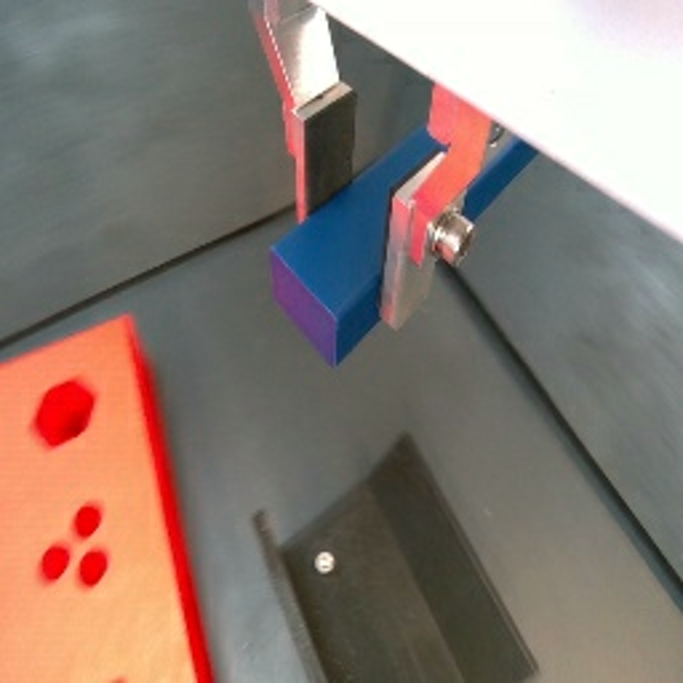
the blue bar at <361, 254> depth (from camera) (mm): 143
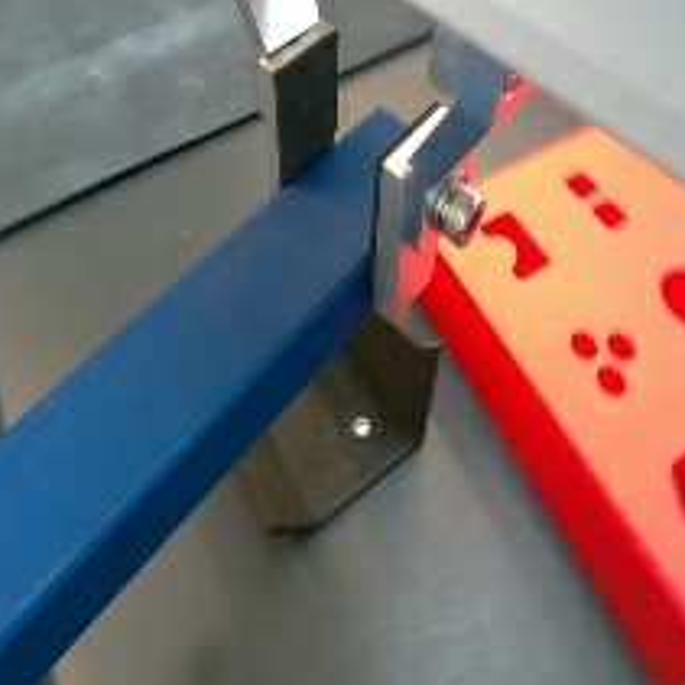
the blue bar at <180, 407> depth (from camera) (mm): 119
